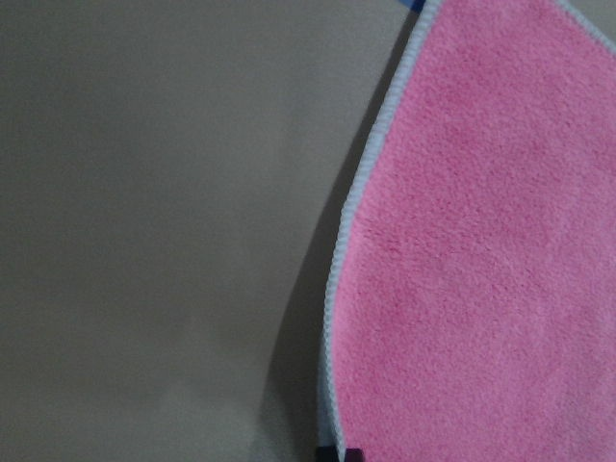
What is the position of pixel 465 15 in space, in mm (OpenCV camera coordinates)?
(64, -89, 182)

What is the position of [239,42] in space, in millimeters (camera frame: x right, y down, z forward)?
(-24, -67, 158)

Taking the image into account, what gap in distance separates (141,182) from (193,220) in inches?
0.85

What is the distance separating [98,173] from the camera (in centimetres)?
14.8

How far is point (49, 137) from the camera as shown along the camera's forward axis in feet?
0.467

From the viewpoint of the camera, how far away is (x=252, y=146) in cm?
16.2

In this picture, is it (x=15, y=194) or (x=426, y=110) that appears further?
(x=426, y=110)

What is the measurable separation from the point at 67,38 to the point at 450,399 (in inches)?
7.84

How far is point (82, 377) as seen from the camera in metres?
0.151

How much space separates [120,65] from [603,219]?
22.1 centimetres

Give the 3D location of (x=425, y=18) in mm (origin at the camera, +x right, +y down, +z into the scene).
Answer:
(47, -85, 176)

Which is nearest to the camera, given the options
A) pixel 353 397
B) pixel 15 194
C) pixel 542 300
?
pixel 15 194

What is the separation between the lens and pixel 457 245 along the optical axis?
0.619 feet

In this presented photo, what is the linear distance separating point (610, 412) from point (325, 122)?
0.205m

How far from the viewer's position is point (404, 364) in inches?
7.25

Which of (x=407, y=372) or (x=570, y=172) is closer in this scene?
(x=407, y=372)

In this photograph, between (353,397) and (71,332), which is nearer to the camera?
(71,332)

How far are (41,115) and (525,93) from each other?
18.8 centimetres

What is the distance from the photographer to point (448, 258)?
18.7 centimetres

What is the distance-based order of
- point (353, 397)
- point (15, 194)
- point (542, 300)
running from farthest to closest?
point (542, 300) > point (353, 397) > point (15, 194)

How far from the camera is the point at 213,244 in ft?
0.529

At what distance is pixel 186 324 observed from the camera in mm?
160

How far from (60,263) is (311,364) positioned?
97 millimetres
